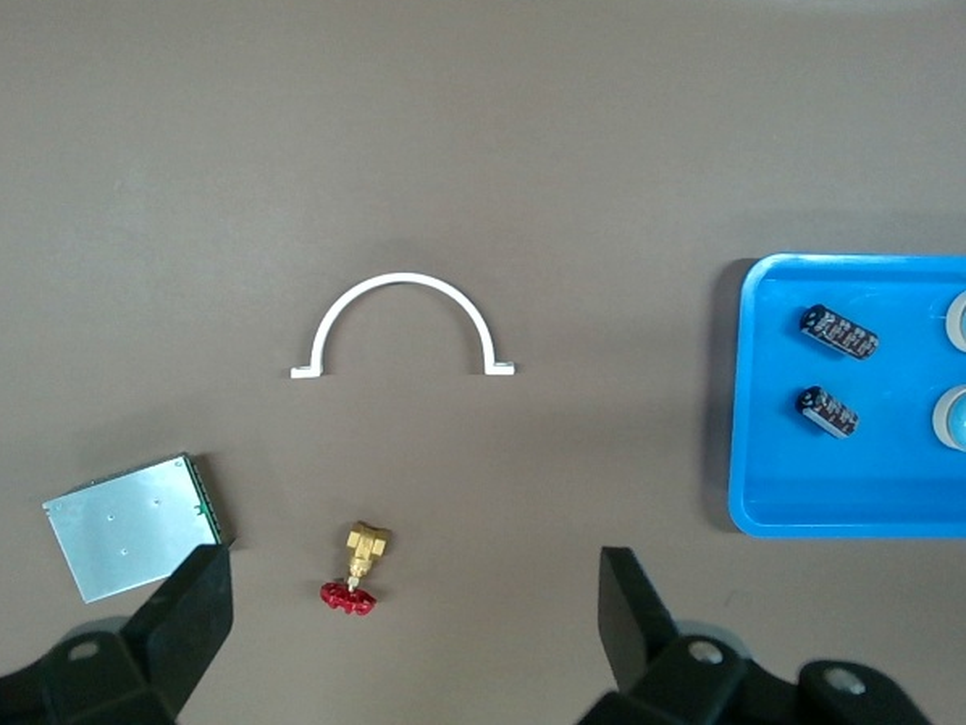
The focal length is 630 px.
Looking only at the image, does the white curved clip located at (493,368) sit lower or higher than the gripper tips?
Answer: In the image, the white curved clip located at (493,368) appears higher than the gripper tips.
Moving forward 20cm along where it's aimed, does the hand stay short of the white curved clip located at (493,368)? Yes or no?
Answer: yes
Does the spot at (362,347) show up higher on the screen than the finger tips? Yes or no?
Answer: Yes.
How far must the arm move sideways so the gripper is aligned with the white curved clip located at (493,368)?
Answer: For the white curved clip located at (493,368): 1.7in to the right.
